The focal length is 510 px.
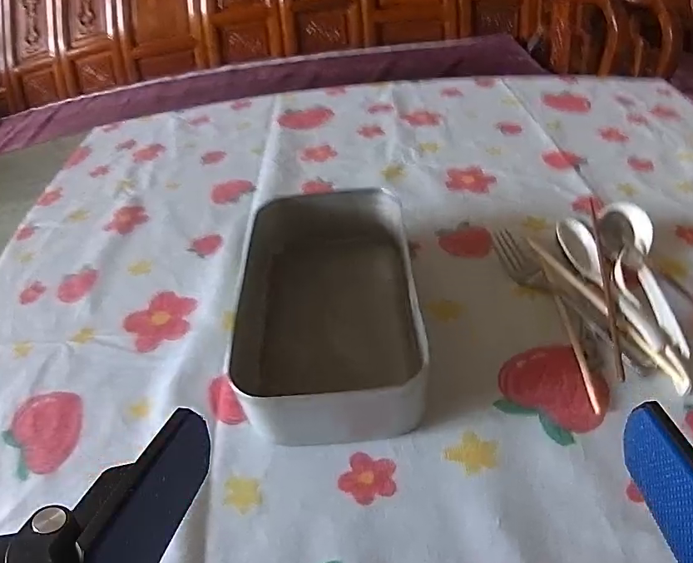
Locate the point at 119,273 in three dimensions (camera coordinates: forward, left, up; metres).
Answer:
(0.475, 0.227, 0.007)

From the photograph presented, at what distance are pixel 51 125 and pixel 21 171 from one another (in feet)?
1.922

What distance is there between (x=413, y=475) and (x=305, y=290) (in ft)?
0.612

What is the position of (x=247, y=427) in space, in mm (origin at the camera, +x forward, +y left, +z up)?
(333, 69, -98)

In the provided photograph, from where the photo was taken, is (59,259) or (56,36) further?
(56,36)

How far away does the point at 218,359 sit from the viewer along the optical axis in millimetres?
381

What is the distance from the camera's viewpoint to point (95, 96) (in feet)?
4.247

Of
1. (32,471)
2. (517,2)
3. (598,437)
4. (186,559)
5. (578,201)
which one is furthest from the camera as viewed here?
(517,2)

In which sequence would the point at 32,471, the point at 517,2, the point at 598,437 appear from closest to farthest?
the point at 598,437 < the point at 32,471 < the point at 517,2

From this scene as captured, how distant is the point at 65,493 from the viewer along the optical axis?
11.76 inches

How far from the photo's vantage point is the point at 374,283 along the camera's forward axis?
0.423 meters

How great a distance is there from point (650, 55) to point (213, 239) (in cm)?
97.2

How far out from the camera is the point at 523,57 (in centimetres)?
113.1

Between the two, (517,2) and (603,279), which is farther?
(517,2)

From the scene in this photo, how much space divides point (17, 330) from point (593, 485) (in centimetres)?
50.6

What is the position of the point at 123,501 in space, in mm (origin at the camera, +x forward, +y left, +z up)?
(81, 42, -39)

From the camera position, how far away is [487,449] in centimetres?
29.9

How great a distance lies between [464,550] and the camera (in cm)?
25.2

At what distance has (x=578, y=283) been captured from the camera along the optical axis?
0.388 m

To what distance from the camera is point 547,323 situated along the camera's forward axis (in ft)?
1.211

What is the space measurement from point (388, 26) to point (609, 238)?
1.100 metres

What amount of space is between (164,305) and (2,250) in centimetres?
30.1

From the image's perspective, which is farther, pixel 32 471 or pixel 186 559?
pixel 32 471
